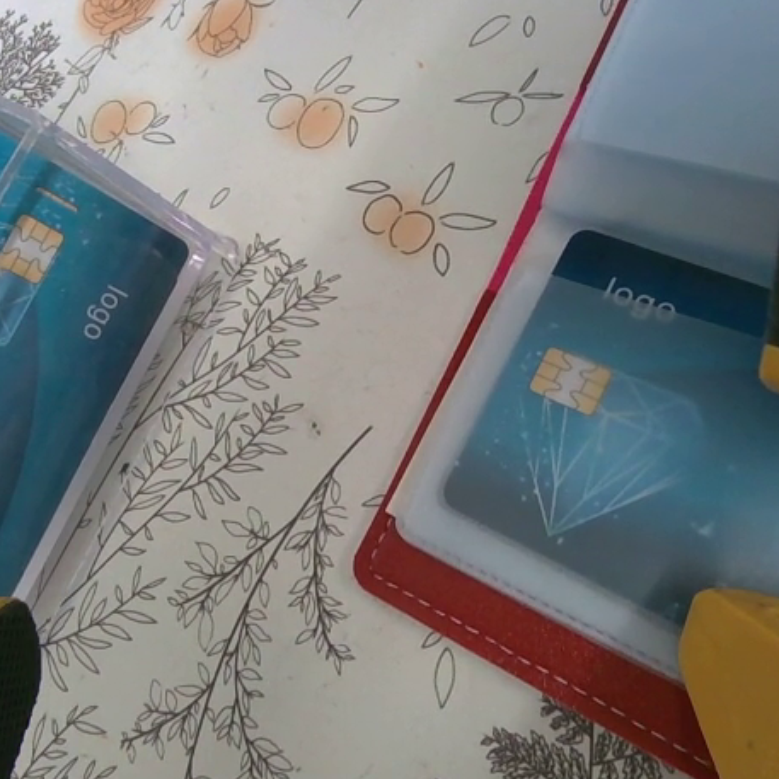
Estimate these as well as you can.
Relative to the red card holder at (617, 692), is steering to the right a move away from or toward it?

toward

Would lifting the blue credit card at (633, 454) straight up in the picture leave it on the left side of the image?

no

